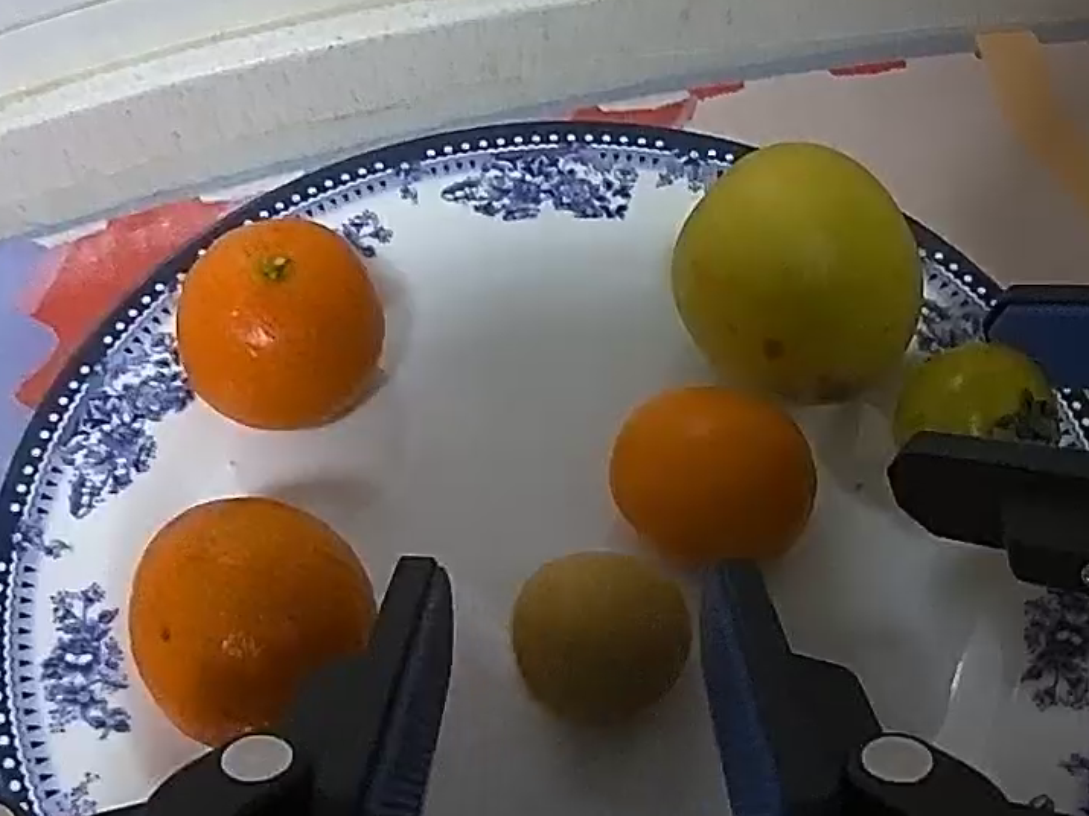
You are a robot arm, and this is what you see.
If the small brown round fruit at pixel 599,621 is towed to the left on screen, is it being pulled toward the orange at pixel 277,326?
Yes
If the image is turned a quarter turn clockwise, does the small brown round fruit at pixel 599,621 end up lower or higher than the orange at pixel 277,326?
Lower
